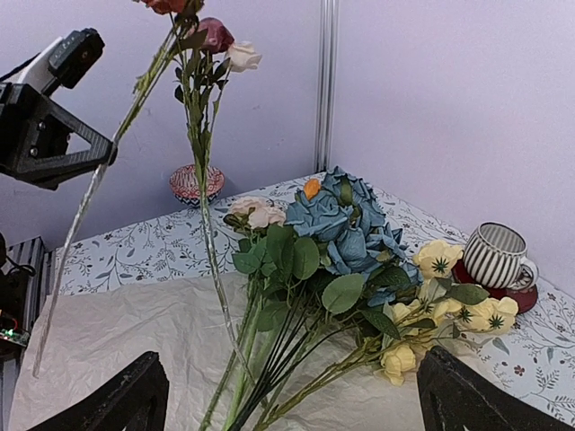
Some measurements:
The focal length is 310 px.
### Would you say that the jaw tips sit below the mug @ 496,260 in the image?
Yes.

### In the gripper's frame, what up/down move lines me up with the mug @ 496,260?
Down 12.4 cm.

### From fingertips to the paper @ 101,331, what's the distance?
33.9 cm.

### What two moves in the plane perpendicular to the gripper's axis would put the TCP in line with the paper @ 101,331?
Left 23.7 cm and down 18.1 cm.

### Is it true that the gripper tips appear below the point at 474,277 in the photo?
Yes.

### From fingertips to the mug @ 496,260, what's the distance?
39.2 cm.

